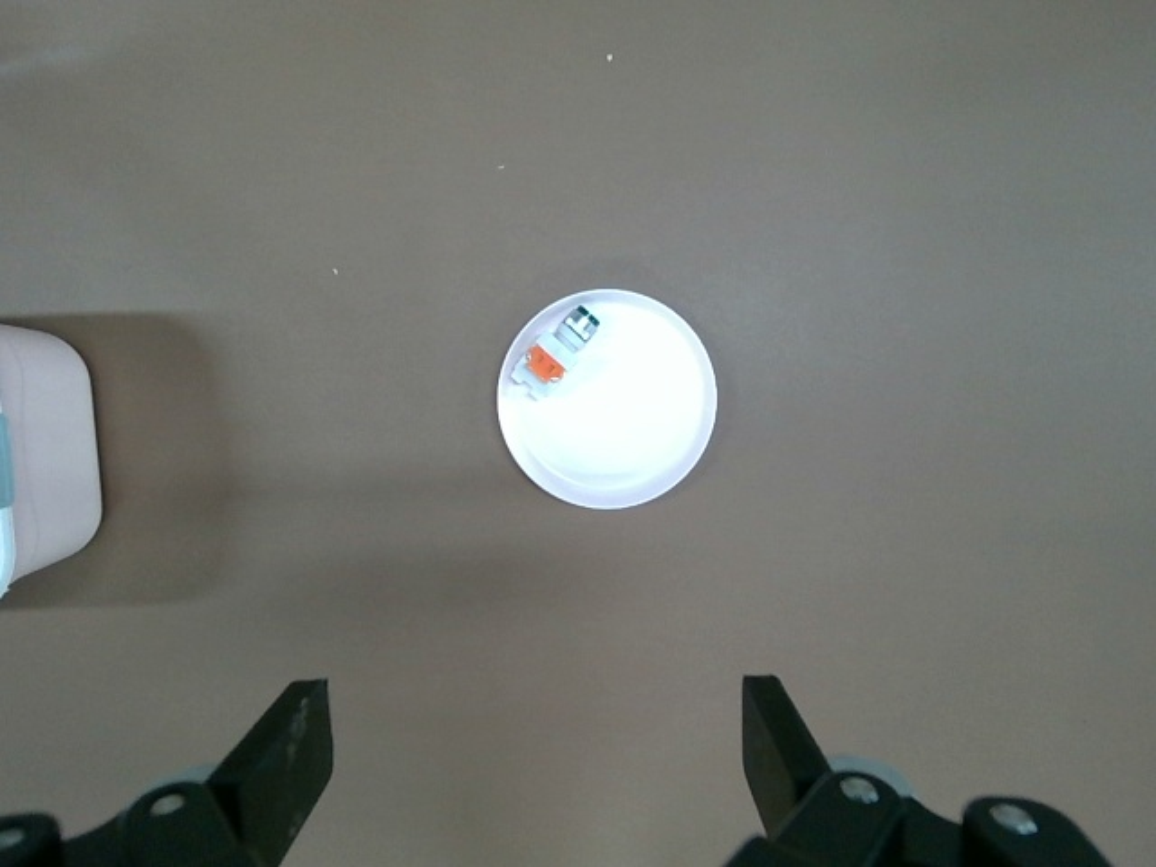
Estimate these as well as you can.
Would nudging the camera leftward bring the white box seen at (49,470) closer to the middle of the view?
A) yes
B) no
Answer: A
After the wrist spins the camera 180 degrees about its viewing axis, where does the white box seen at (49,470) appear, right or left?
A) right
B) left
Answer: A
